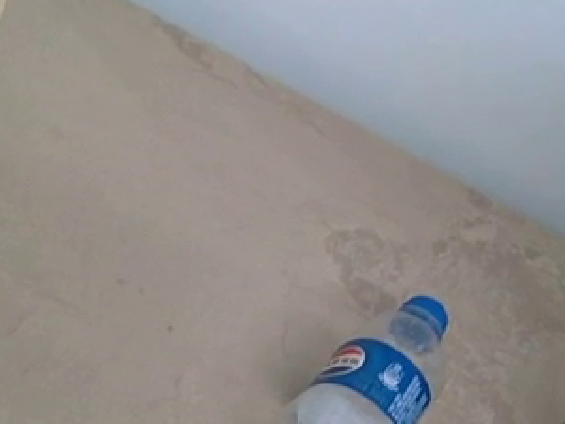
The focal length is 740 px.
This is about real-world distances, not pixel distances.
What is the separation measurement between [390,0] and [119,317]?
0.33 meters

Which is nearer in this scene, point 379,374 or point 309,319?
point 379,374

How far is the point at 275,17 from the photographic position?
0.58 meters

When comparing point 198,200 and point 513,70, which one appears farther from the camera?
point 513,70

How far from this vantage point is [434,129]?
0.63m

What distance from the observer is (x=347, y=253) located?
1.639 ft

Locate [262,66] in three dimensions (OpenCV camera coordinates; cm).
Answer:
(-1.6, -11.5, 60.8)

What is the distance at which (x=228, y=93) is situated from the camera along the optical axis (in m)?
0.54

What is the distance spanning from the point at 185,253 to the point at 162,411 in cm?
10.4

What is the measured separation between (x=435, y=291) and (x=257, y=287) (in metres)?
0.15

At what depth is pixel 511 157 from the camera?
0.64 meters

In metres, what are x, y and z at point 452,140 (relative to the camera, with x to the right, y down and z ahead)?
(0.145, -0.059, 0.638)

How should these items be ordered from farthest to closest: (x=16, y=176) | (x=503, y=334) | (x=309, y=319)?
(x=503, y=334) > (x=309, y=319) > (x=16, y=176)

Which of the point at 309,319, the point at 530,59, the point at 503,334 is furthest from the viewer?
the point at 530,59

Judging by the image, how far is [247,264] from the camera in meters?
0.44

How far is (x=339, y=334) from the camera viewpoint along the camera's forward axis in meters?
0.45

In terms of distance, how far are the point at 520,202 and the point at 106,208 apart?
0.41 m

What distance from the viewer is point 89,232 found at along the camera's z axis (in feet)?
1.29

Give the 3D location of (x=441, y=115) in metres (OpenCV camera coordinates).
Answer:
(0.132, -0.078, 0.624)

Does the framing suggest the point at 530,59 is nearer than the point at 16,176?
No

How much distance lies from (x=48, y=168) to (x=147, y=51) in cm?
14.6

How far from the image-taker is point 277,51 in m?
0.60

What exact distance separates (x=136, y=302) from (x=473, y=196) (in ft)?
1.16
